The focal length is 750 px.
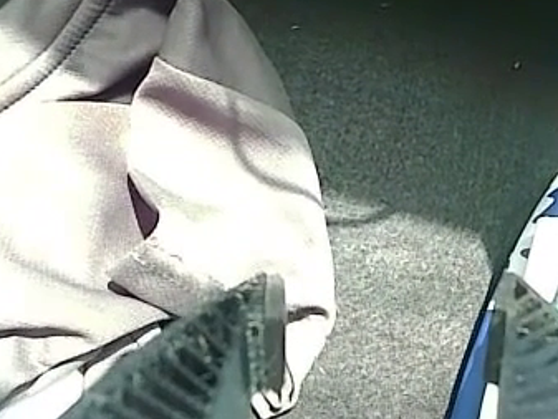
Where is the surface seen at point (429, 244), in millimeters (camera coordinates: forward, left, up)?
(287, -58, -13)

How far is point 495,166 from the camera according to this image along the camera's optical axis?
294 mm

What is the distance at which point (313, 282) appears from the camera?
266mm

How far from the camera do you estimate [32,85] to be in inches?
10.53

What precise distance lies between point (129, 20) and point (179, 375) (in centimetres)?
19.7

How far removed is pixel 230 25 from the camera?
0.915ft

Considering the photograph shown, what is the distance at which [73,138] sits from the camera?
26.4 centimetres

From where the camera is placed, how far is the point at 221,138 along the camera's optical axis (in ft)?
0.878

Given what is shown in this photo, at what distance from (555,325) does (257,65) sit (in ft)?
0.606

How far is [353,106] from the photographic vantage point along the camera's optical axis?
0.965ft

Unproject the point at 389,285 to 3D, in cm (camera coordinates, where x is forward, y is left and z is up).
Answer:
(28.3, -4.2, -2.9)

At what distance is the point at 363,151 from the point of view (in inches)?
11.46

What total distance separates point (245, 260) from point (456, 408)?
0.306 feet

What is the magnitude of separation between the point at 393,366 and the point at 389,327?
0.014 meters

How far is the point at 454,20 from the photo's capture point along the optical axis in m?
0.304

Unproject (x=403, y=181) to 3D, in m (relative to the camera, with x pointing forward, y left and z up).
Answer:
(0.290, -0.048, 0.011)

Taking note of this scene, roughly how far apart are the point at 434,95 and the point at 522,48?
44 millimetres

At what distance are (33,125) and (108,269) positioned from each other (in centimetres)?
5.7
